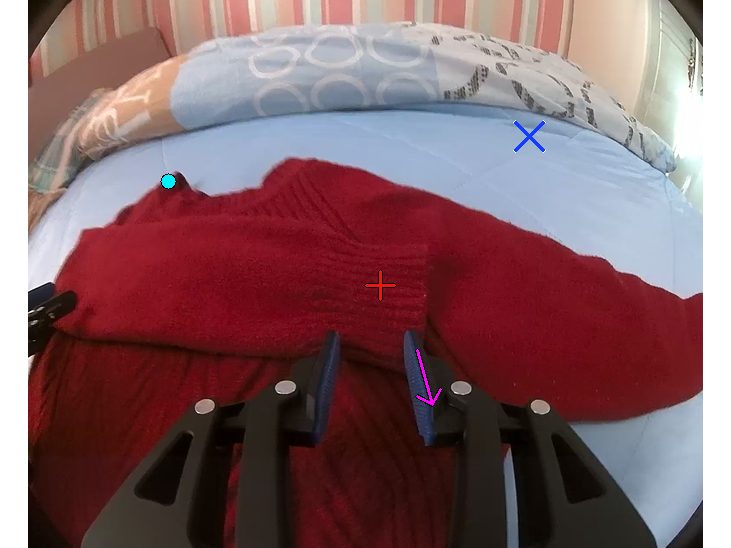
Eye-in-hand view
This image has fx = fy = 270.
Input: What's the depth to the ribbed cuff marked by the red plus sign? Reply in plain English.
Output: It's 137 mm away.
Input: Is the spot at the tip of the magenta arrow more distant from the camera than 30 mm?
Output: Yep.
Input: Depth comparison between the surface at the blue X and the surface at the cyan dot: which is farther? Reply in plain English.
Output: The surface at the blue X is further away.
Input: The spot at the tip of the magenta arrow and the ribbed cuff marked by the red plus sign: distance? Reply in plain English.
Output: About 75 mm apart.
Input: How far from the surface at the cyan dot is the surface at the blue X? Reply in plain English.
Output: It's about 487 mm.
